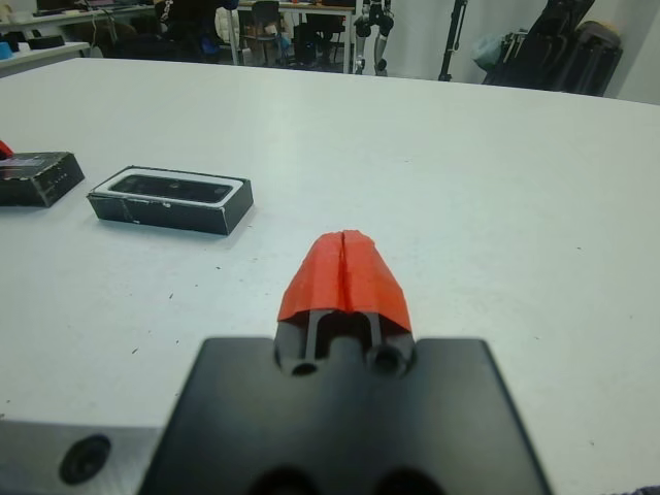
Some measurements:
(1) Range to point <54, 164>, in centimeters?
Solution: 24.7 cm.
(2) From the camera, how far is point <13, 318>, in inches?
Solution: 6.4 in.
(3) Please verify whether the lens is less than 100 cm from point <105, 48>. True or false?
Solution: False.
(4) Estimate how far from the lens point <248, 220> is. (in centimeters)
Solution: 23.6 cm.
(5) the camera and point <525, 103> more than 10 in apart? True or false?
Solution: True.
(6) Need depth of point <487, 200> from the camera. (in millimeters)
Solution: 270 mm.
